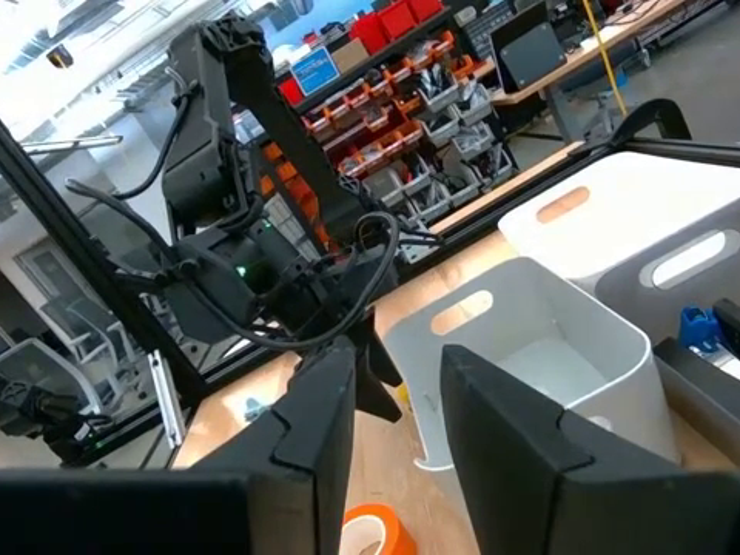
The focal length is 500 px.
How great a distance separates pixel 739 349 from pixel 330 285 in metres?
0.279

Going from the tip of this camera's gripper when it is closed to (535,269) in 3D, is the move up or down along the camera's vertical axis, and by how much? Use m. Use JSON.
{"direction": "up", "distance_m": 0.026}

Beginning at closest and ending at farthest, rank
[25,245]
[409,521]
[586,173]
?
[409,521] < [586,173] < [25,245]

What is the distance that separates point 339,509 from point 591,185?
49.1cm

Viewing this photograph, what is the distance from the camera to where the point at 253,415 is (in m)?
0.573

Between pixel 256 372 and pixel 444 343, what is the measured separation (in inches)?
15.69

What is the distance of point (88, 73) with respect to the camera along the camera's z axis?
3920mm

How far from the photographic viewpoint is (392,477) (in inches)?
15.55

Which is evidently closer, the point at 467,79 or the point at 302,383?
the point at 302,383

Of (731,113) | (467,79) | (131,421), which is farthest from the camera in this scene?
(731,113)

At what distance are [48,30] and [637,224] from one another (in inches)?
176.33

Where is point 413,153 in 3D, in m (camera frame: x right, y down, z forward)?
(0.206, -0.590, 2.398)

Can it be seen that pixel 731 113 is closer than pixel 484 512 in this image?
No

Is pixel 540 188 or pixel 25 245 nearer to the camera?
pixel 540 188

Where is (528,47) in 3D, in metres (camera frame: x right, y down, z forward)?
(0.668, -0.977, 2.151)

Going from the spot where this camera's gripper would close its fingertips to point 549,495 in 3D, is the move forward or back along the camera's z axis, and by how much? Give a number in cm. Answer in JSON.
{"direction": "back", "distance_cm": 4.9}

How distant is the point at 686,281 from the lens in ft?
1.076

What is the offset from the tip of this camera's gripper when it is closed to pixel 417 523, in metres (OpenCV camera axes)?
(0.027, 0.149, 0.233)

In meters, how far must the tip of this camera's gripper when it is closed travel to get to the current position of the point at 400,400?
0.392

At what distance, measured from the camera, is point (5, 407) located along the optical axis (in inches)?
28.96

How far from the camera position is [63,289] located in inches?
161.48

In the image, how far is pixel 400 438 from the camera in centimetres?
43.3

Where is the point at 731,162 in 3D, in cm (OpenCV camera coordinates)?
(35.6, -11.3, 50.7)

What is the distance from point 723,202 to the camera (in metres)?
0.324

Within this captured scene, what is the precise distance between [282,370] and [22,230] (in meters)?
4.355

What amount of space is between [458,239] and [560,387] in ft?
1.226

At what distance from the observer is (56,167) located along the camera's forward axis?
4424mm
